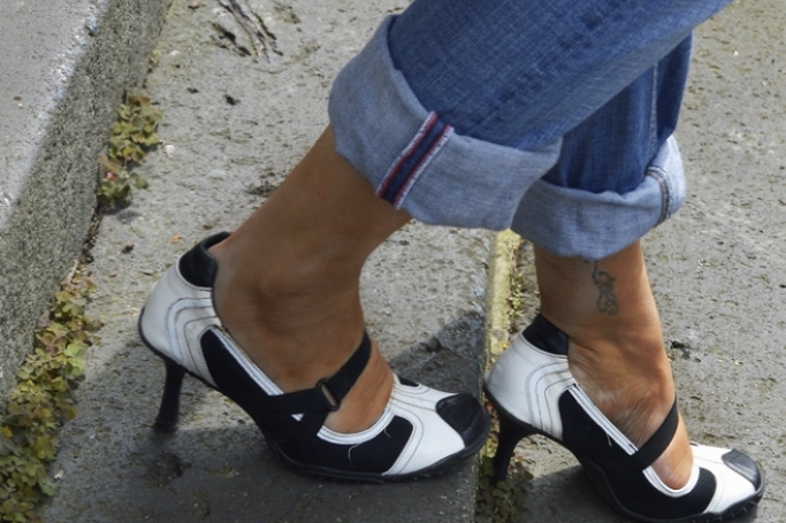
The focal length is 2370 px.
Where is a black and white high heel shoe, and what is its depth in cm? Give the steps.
Position in the image: (302, 414)
Endpoints: (142, 316), (464, 460)
Size in pixels = sqrt((464 - 142)**2 + (460 - 316)**2) = 353 px
Actual size ~ 24.6 cm
Distance from the camera = focal length * actual size / size in pixels = 2370 * 24.6 / 353 = 165.2 cm
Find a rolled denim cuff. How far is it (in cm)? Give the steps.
Position in the image: (424, 147)
Endpoints: (332, 86), (513, 212)
Size in pixels = sqrt((513 - 332)**2 + (212 - 86)**2) = 221 px
Actual size ~ 13.9 cm
Distance from the camera = focal length * actual size / size in pixels = 2370 * 13.9 / 221 = 149.1 cm
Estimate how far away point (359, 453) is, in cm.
166.0
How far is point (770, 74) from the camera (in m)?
2.329
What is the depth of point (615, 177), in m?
1.618
